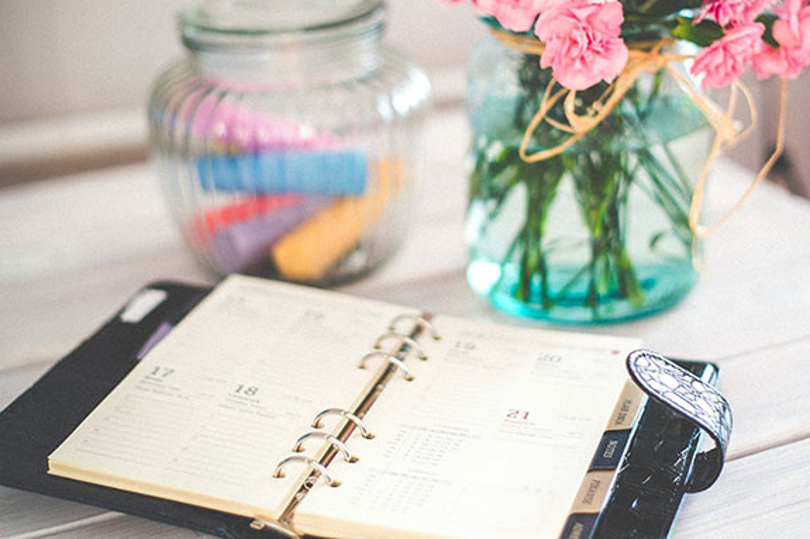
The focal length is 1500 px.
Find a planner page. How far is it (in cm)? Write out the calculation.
Location: (228, 397)
Edges: (51, 473), (400, 307)
Size in the image = sqrt((400 - 51)^2 + (473 - 307)^2) = 386 px
Real size ≈ 16.9 cm
Depth = focal length * real size / size in the image = 1500 * 16.9 / 386 = 65.7 cm
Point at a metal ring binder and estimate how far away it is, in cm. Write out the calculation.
Location: (350, 421)
Edges: (268, 528), (426, 314)
Size in the image = sqrt((426 - 268)^2 + (528 - 314)^2) = 266 px
Real size ≈ 11.2 cm
Depth = focal length * real size / size in the image = 1500 * 11.2 / 266 = 63.2 cm
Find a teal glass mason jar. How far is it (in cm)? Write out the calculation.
Location: (579, 197)
Edges: (489, 37), (647, 313)
Size in the image = sqrt((647 - 489)^2 + (313 - 37)^2) = 318 px
Real size ≈ 15.2 cm
Depth = focal length * real size / size in the image = 1500 * 15.2 / 318 = 71.7 cm
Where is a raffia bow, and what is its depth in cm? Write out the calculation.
Location: (616, 94)
Edges: (495, 35), (782, 151)
Size in the image = sqrt((782 - 495)^2 + (151 - 35)^2) = 310 px
Real size ≈ 13.9 cm
Depth = focal length * real size / size in the image = 1500 * 13.9 / 310 = 67.3 cm
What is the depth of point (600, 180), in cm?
69.1
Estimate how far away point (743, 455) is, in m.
0.642
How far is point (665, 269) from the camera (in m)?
0.735
